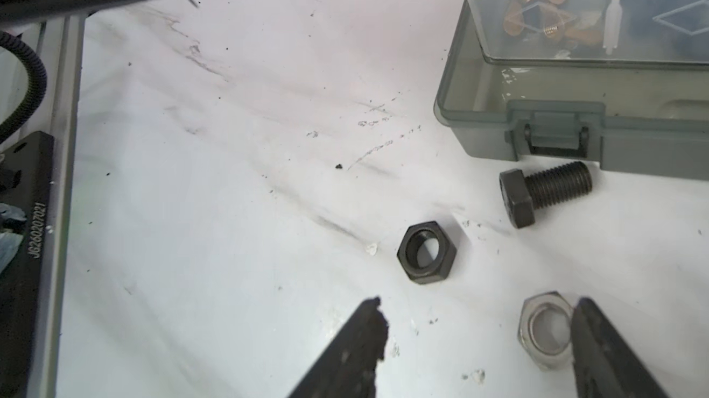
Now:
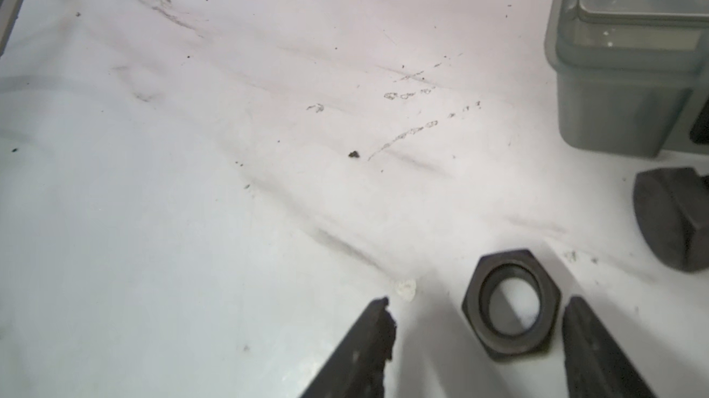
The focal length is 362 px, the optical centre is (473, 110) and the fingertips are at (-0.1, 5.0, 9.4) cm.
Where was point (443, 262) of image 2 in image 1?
[393, 232]
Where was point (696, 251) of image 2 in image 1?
[518, 218]
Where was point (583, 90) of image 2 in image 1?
[458, 131]
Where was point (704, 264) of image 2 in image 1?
[526, 224]
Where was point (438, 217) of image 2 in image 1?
[390, 204]
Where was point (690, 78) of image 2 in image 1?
[506, 125]
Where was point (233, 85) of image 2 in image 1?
[254, 119]
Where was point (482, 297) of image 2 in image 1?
[409, 249]
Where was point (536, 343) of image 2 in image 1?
[434, 270]
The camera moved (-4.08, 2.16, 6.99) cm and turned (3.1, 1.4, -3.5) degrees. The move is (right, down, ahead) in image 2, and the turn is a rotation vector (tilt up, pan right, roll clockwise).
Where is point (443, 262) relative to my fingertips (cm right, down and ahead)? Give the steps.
Match in image 1: (393, 232)
Lens distortion: small
With the camera's turn undone = (393, 232) rotated by (-3.1, -1.4, 3.5) degrees = (374, 249)
Shift in x = 374 - 443 = -69 px
Pixels from centre = 374 - 473 = -99 px
Depth = (focal length * move right - pixels from centre * move ahead) / shift = (362 * (-4.08) - (-99) * 6.99) / (-69) = (-1476.96 - (-692.01)) / (-69) = -784.95 / (-69) = 11.4 cm
Right of the camera: about -0.9 cm
Down from the camera: about 4.5 cm
From the fingertips = (right, down, depth) - fingertips = (-0.9, 4.5, 11.4) - (-0.1, 5.0, 9.4) = (-0.8, -0.5, 2.0) cm
Would the fingertips close on that exact spot? no
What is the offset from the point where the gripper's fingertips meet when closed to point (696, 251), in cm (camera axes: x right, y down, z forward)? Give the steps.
Match in image 1: (518, 218)
Lens distortion: small
With the camera's turn undone = (518, 218) rotated by (-3.1, -1.4, 3.5) degrees = (502, 242)
Shift in x = 502 - 696 = -194 px
Pixels from centre = 502 - 473 = 29 px
Depth = (focal length * move right - pixels from centre * move ahead) / shift = (362 * (-4.08) - 29 * 6.99) / (-194) = (-1476.96 - 202.71) / (-194) = -1679.67 / (-194) = 8.7 cm
Right of the camera: about 5.4 cm
Down from the camera: about 3.2 cm
From the fingertips = (right, down, depth) - fingertips = (5.4, 3.2, 8.7) - (-0.1, 5.0, 9.4) = (5.5, -1.8, -0.7) cm
Would the fingertips close on that exact spot? no
